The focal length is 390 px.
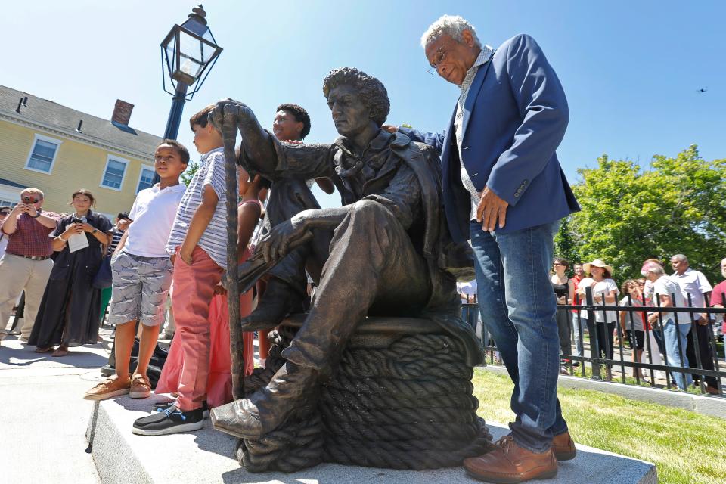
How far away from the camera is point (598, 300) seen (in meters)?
7.96

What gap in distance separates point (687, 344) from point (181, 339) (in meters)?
6.93

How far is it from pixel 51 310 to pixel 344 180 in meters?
5.54

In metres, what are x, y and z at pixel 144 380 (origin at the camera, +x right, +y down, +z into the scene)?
(-1.60, 1.01, 2.87)

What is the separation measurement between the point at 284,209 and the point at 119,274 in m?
1.77

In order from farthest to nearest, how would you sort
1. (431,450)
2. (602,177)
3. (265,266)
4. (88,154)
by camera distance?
1. (602,177)
2. (88,154)
3. (265,266)
4. (431,450)

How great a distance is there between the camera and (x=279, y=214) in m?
2.19

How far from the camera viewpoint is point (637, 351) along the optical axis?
6719 mm

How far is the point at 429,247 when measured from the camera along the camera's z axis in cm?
194

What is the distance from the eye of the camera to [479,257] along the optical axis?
194 centimetres

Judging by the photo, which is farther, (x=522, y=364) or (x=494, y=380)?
(x=494, y=380)

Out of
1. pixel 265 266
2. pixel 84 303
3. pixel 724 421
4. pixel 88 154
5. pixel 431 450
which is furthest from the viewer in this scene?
pixel 88 154

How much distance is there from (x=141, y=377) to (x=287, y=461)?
1.99 m

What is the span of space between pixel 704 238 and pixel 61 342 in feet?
105

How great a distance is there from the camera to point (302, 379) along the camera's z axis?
1.47 meters

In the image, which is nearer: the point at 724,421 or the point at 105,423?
the point at 105,423

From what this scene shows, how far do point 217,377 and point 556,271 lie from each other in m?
6.79

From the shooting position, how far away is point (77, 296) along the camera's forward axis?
5.60m

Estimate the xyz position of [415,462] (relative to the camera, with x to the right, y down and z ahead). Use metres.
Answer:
(0.20, 0.86, 1.53)

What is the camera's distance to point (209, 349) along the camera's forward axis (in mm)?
2287

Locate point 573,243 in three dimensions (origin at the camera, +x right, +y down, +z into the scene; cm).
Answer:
(1657, 9, 3088)

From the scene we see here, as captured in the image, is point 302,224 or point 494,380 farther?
point 494,380

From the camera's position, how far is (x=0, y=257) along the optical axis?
664 cm
